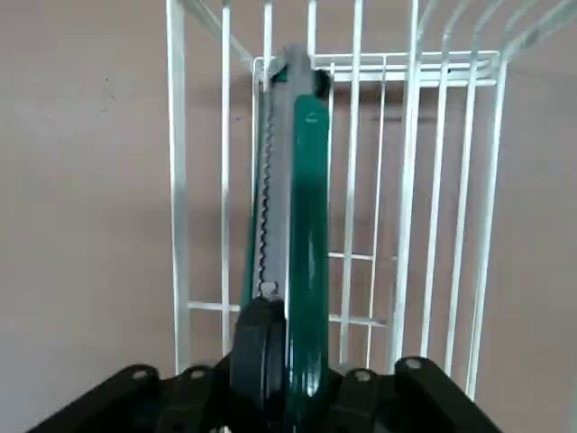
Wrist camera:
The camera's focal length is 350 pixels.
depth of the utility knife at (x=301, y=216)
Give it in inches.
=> 4.5 in.
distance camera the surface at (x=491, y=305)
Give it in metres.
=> 0.287 m.
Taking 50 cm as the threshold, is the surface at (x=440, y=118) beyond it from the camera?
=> No.
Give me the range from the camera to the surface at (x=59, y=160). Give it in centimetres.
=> 33.9 cm.
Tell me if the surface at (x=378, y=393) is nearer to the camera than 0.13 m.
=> Yes.
